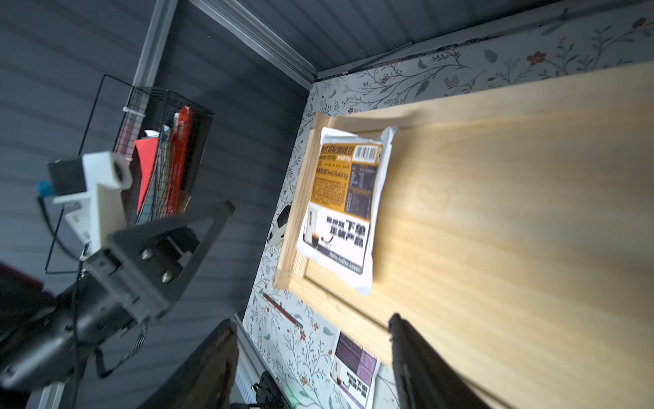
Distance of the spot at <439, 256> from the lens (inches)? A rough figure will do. I'd estimate 6 inches.
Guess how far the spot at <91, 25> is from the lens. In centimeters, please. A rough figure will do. Roughly 40 centimeters from the viewpoint.
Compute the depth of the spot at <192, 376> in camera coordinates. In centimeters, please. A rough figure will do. Looks like 6 centimeters.
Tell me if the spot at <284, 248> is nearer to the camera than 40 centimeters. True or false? True
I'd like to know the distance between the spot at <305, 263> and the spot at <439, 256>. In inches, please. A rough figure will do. They're about 5 inches apart.
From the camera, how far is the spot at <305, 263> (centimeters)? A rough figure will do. That's 24 centimeters.
